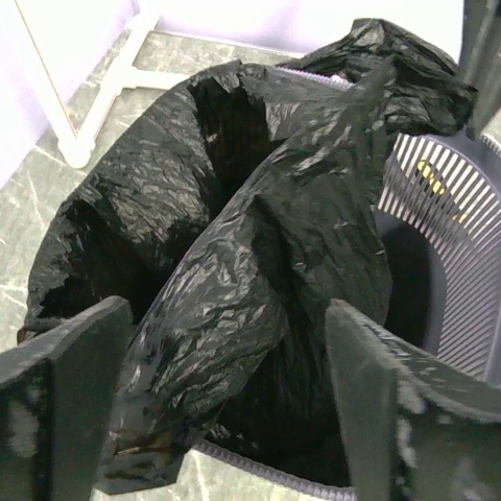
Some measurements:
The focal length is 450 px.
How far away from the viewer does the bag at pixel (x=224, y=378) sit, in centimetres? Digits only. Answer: 16.3
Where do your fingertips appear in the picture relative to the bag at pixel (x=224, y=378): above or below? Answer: above
